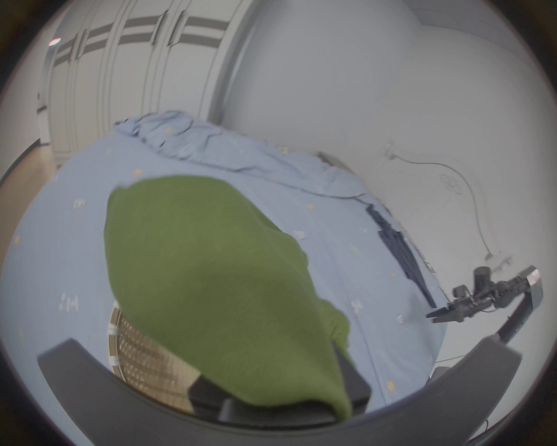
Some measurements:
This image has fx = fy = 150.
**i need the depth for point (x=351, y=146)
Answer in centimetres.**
166.9 cm

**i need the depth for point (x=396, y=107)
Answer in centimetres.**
105.5 cm

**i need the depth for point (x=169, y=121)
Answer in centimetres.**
49.7 cm

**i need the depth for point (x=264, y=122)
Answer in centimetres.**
132.8 cm

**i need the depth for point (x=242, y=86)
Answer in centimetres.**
102.6 cm

